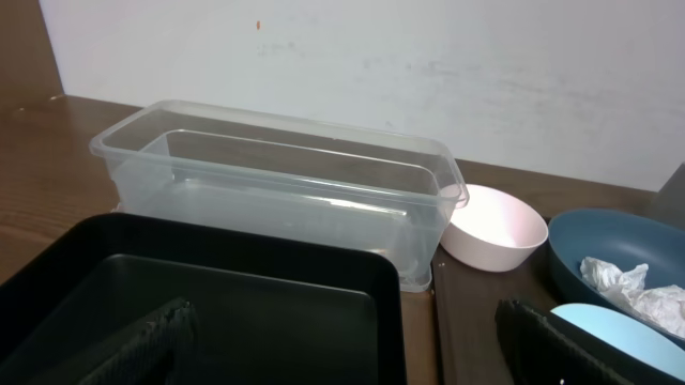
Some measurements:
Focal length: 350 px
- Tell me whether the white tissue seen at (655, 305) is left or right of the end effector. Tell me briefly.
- Going by the photo, right.
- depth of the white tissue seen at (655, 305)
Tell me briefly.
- 0.289 meters or so.
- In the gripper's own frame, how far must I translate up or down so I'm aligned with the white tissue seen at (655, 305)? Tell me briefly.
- Move the gripper 0.140 meters down.
